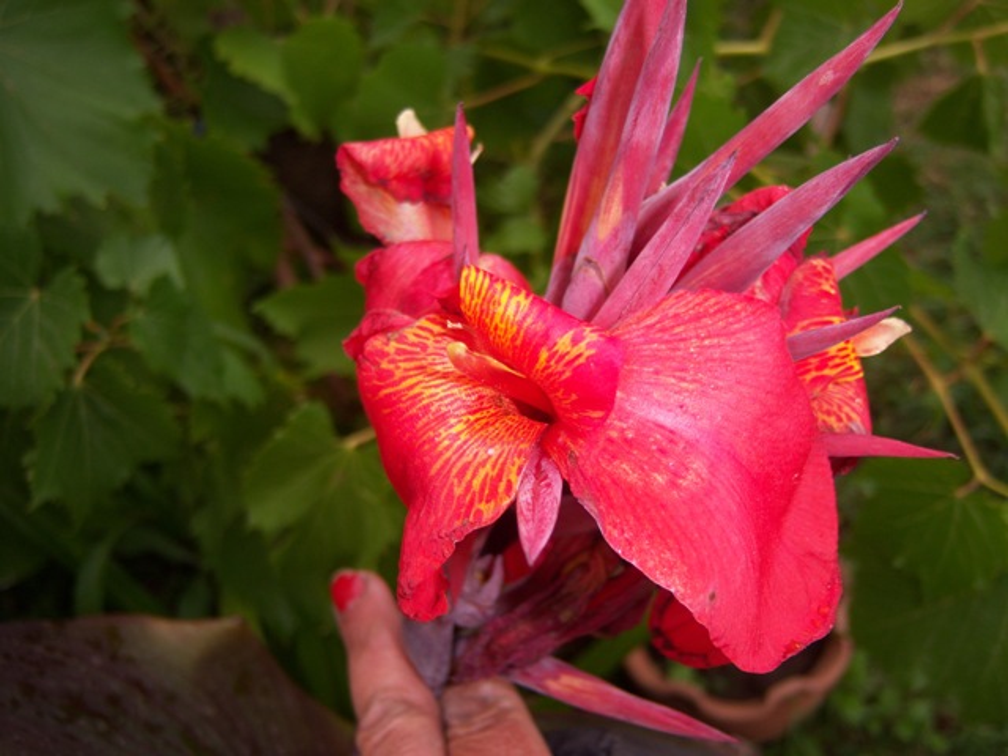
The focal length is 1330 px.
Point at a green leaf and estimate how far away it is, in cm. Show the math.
Pixel: (218, 221)
Opposite edges: (186, 131), (246, 328)
Size in pixels = √((246 - 186)² + (328 - 131)²) = 206 px
True size ≈ 9.5 cm
Depth = focal length · true size / size in pixels = 1330 · 9.5 / 206 = 61.3 cm
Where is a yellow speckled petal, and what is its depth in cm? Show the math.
Pixel: (440, 448)
Opposite edges: (424, 318), (446, 608)
Size in pixels = √((446 - 424)² + (608 - 318)²) = 291 px
True size ≈ 7.4 cm
Depth = focal length · true size / size in pixels = 1330 · 7.4 / 291 = 33.8 cm
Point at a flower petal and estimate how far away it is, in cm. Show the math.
Pixel: (715, 474)
Opposite edges: (662, 304), (775, 663)
Size in pixels = √((775 - 662)² + (663 - 304)²) = 376 px
True size ≈ 9.1 cm
Depth = focal length · true size / size in pixels = 1330 · 9.1 / 376 = 32.2 cm
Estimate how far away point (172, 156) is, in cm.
56.9
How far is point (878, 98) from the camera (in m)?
0.623
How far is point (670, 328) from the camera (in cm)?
32.7
